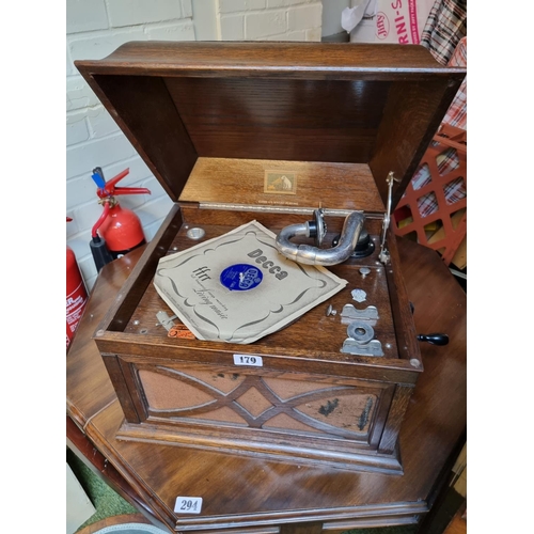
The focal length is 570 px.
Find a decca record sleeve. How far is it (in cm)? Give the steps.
Pixel: (241, 285)
Endpoints: (154, 283), (344, 285)
Size in the image = √((344 − 154)² + (285 − 283)²) = 190 px
Actual size ≈ 25.9 cm
Depth = focal length × actual size ÷ size in the image = 570 × 25.9 ÷ 190 = 77.7 cm
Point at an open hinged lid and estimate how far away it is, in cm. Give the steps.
Pixel: (277, 106)
Endpoints: (97, 96), (443, 112)
Size in the image = √((443 − 97)² + (112 − 96)²) = 346 px
Actual size ≈ 48.2 cm
Depth = focal length × actual size ÷ size in the image = 570 × 48.2 ÷ 346 = 79.4 cm
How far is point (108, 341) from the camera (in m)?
0.68
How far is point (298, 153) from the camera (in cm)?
87.3
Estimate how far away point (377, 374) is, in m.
0.65
